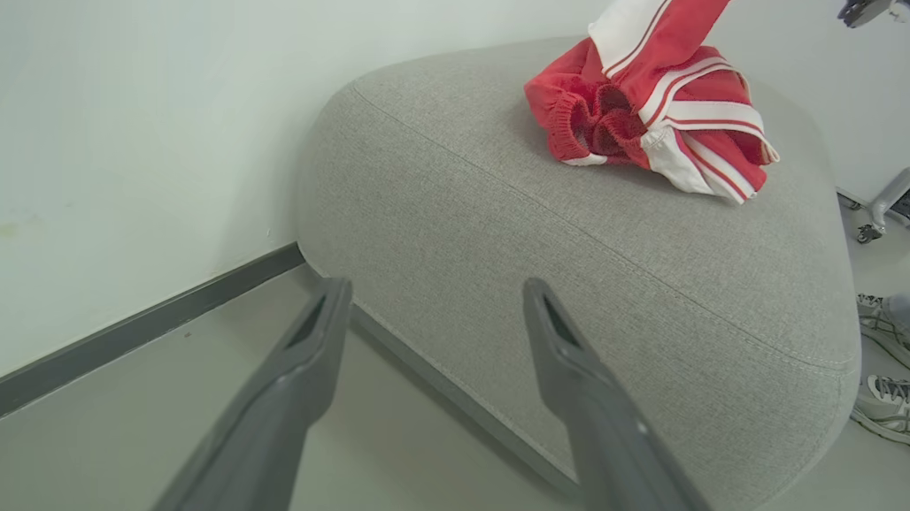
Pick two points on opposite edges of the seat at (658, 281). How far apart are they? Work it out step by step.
Actual size: about 55.0 cm
Opposite edges: (294, 198), (856, 327)
Size in pixels = sqrt((856 - 294)^2 + (327 - 198)^2) = 577 px
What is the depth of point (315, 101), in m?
0.513
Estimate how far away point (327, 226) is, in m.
0.478
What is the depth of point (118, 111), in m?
0.350
